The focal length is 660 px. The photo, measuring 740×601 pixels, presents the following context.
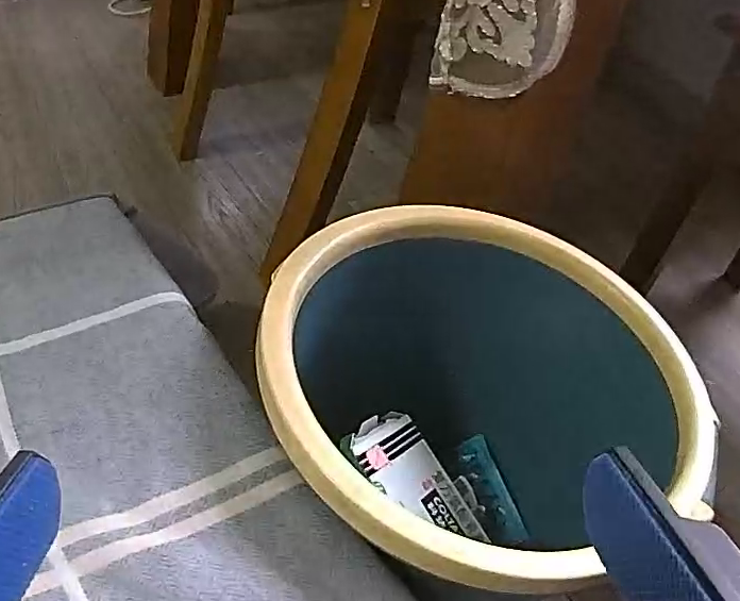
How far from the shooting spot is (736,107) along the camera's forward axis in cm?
59.8

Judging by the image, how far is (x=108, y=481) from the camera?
0.266 m

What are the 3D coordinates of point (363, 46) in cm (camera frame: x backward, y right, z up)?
(-54.1, -0.4, 22.1)

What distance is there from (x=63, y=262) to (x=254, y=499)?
0.188 m

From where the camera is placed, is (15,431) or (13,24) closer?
(15,431)

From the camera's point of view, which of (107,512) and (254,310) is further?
(254,310)

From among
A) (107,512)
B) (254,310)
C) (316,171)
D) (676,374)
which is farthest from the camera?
(254,310)

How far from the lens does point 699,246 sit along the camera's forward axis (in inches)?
41.44

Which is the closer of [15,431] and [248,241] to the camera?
[15,431]

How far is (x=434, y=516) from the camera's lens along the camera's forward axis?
40.8 centimetres

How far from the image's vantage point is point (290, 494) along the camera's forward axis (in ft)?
0.930

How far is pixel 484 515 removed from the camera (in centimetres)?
47.7

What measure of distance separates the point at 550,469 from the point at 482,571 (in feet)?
0.825

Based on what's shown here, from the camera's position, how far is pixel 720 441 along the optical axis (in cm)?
70.6

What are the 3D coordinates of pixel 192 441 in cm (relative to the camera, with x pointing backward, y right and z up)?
(-29.1, -8.1, -6.6)

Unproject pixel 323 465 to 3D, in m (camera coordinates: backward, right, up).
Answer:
(-0.263, -0.018, -0.068)

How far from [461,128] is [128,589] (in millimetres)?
407

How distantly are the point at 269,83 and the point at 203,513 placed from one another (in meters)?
0.999

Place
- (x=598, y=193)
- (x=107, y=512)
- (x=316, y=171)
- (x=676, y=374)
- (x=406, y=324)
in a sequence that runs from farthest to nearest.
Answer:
(x=598, y=193), (x=316, y=171), (x=406, y=324), (x=676, y=374), (x=107, y=512)

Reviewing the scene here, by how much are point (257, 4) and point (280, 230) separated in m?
1.013

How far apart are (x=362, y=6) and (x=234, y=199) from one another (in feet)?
1.243

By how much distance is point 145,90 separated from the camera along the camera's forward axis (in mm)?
1020

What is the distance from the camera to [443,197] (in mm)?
545
